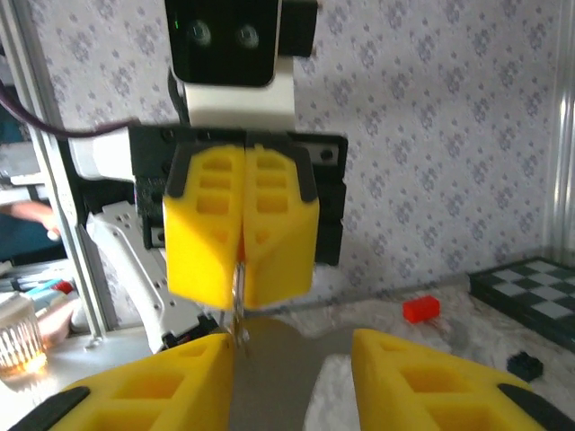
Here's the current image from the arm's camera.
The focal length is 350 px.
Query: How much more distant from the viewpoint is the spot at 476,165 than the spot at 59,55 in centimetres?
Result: 13.3
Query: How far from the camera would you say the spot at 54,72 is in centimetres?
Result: 62.0
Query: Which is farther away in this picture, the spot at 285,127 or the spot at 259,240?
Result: spot at 285,127
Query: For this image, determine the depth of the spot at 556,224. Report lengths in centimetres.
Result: 78.5
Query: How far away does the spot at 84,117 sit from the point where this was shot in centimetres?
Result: 64.4
